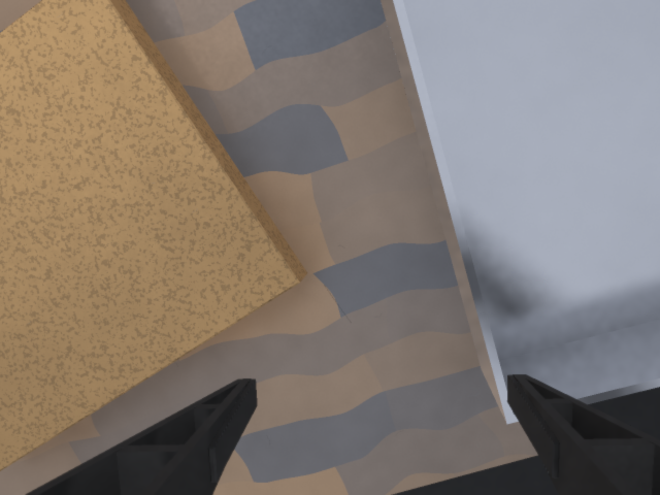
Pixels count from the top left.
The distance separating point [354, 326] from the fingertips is 10.6 centimeters.
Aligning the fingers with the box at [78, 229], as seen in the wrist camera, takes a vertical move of 4.0 centimeters up.
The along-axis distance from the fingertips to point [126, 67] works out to 8.2 centimeters.
